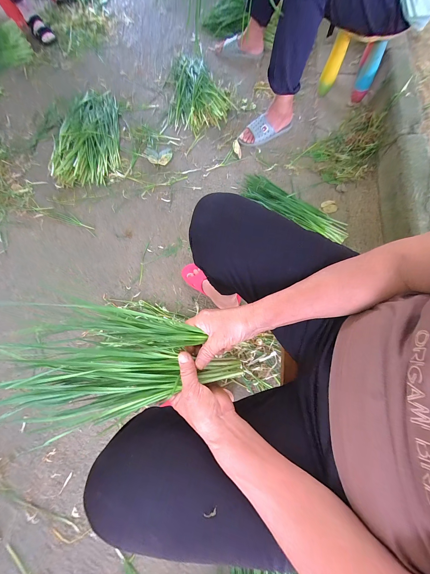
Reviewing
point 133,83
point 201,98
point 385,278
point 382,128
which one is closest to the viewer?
point 385,278

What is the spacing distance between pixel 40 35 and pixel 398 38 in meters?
1.626

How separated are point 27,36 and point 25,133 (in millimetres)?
614

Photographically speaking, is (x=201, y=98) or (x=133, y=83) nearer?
(x=201, y=98)

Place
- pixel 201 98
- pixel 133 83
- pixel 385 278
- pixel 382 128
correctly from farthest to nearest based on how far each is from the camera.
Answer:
pixel 133 83
pixel 201 98
pixel 382 128
pixel 385 278

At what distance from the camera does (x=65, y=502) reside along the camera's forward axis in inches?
24.80

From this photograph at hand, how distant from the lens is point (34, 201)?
0.925 meters

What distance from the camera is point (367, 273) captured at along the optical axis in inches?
11.48

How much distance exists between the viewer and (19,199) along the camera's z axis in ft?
3.030

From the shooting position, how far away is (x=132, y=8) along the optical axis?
43.71 inches

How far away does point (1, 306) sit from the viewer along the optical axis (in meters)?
0.815

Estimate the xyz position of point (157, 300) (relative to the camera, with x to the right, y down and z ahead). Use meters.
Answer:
(-0.206, 0.050, 0.798)

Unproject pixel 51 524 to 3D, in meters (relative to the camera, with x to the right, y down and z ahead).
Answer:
(-0.454, 0.660, 0.612)

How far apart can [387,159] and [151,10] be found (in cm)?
132.9

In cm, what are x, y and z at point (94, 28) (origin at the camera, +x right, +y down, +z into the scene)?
(-60.9, -130.6, 111.5)

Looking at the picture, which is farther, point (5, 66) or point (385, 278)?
point (5, 66)

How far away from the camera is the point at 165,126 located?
98.1 cm

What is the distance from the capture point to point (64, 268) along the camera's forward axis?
2.802 feet

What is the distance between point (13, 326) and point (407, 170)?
4.697 ft

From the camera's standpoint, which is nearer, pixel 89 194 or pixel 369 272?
pixel 369 272

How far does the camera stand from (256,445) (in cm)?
27.0

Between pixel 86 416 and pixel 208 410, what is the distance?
0.175m

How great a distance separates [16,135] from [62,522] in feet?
4.863
